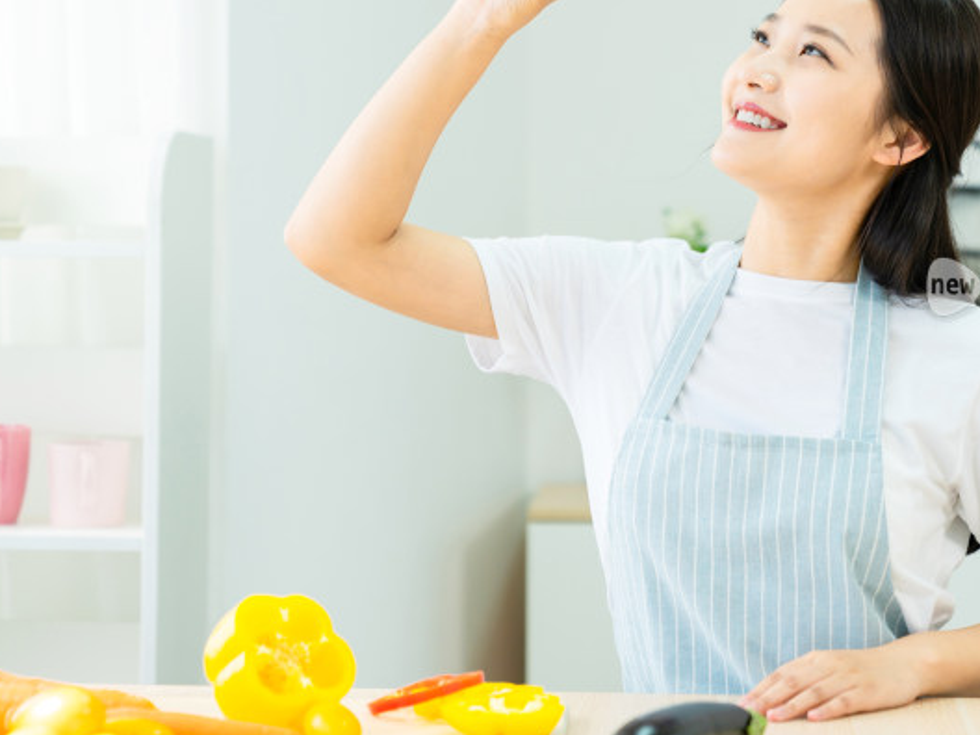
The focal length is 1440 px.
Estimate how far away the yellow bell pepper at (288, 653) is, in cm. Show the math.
Endpoints: (203, 660), (355, 660)
True size ≈ 10.5 cm
Apparent size = 355 - 203 = 152 px
Distance from the camera = focal length * true size / apparent size = 1440 * 10.5 / 152 = 99.5 cm
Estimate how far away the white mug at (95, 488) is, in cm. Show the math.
Endpoints: (90, 438), (90, 528)
True size ≈ 12.3 cm
Apparent size = 528 - 438 = 90 px
Distance from the camera = focal length * true size / apparent size = 1440 * 12.3 / 90 = 196.8 cm
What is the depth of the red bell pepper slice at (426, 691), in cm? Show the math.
Endpoints: (368, 709), (482, 672)
True size ≈ 8.5 cm
Apparent size = sqrt((482 - 368)^2 + (709 - 672)^2) = 120 px
Distance from the camera = focal length * true size / apparent size = 1440 * 8.5 / 120 = 102.0 cm
